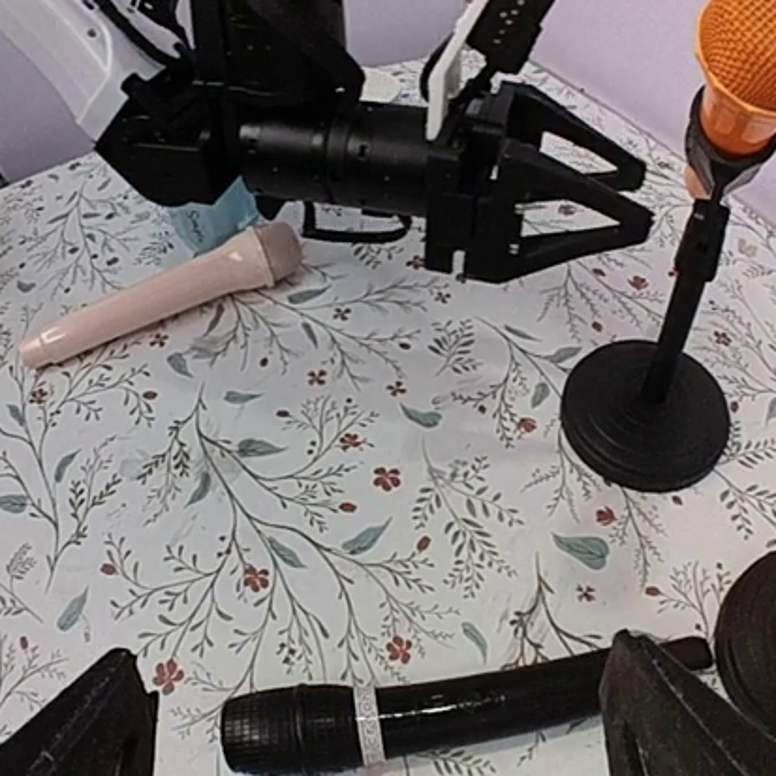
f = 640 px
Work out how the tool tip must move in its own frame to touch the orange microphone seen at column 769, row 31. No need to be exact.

11 cm to the right, 11 cm up, 10 cm forward

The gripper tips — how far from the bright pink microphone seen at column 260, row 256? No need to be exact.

40 cm

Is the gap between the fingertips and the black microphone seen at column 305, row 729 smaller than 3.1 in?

no

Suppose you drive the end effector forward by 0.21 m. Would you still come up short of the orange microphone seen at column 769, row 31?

no

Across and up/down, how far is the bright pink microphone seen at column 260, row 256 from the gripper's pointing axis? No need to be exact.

8 cm to the left, 5 cm down

